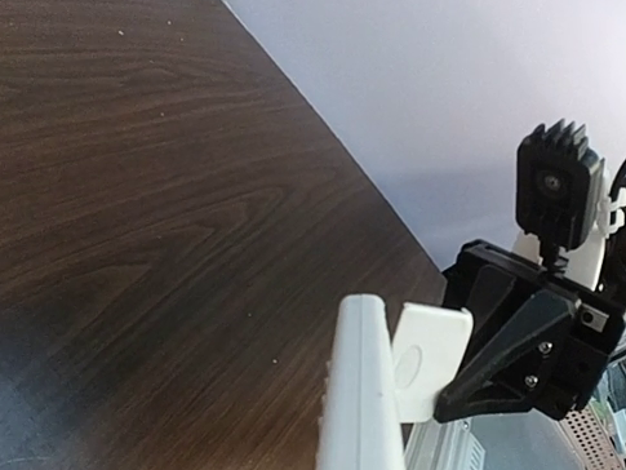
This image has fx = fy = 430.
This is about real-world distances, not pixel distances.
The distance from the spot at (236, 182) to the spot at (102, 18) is 0.263 metres.
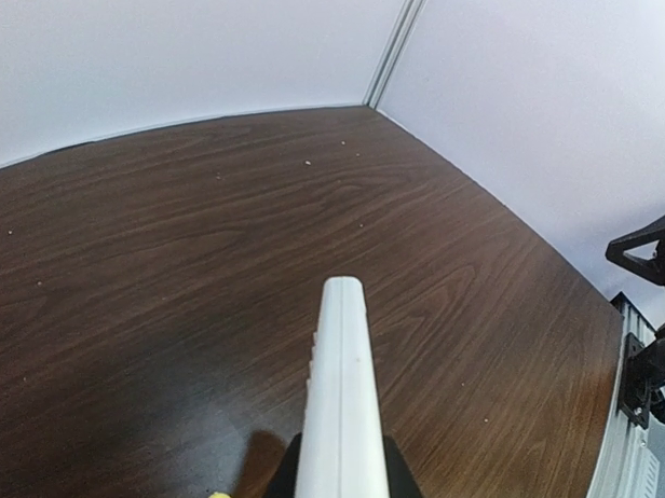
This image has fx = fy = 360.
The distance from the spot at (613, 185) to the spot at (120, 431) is 0.773 metres.
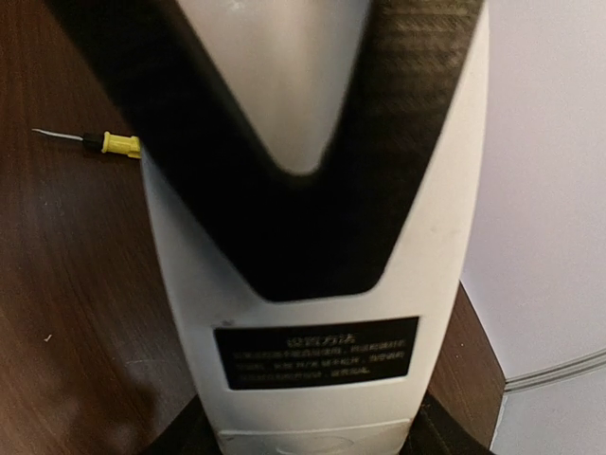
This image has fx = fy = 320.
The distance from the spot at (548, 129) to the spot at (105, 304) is 0.686 metres.
